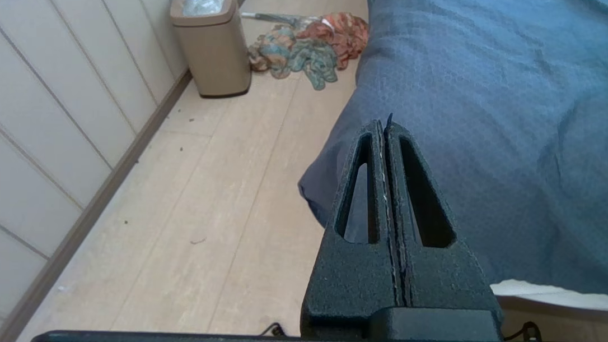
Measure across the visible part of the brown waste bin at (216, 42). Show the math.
Real size ≈ 18.9 cm
Endpoints: (183, 50), (243, 36)
Size in the image = √((243 - 183)² + (50 - 36)²) = 62 px
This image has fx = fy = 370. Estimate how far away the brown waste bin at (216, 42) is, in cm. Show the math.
Depth = focal length · real size / size in the image = 370 · 18.9 / 62 = 112.8 cm
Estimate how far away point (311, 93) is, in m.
1.289
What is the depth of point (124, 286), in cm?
89.7
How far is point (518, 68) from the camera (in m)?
0.397
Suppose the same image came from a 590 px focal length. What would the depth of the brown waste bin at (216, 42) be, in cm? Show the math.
Depth = focal length · real size / size in the image = 590 · 18.9 / 62 = 179.9 cm
